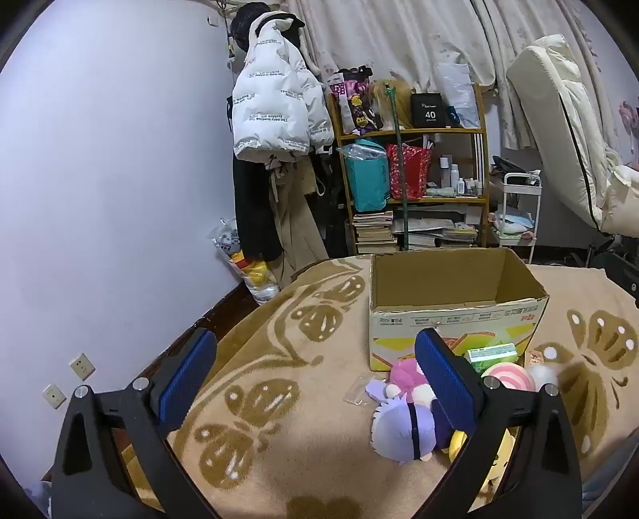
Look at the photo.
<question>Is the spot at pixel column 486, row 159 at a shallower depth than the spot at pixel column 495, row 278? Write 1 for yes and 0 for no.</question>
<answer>0</answer>
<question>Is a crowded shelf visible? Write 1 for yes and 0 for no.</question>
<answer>1</answer>
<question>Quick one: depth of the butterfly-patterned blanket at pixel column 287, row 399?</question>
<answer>Roughly 301 millimetres from the viewpoint.</answer>
